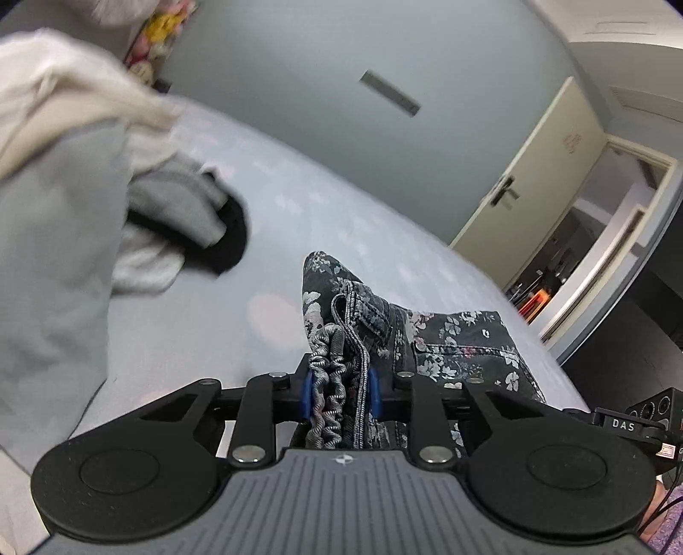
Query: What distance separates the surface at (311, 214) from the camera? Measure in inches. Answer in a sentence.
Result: In camera coordinates, the surface at (311, 214) has a depth of 24.4 in.
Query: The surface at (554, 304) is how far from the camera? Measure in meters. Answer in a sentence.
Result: From the lens, the surface at (554, 304) is about 2.725 m away.
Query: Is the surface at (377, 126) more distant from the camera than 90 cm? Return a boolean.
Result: true
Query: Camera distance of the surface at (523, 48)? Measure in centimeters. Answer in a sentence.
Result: The estimated depth of the surface at (523, 48) from the camera is 149.3 cm.
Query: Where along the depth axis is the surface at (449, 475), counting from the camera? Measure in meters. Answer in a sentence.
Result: Looking through the camera, the surface at (449, 475) is about 0.053 m away.
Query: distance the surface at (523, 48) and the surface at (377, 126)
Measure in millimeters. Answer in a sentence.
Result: The surface at (523, 48) and the surface at (377, 126) sit about 1294 mm from each other.
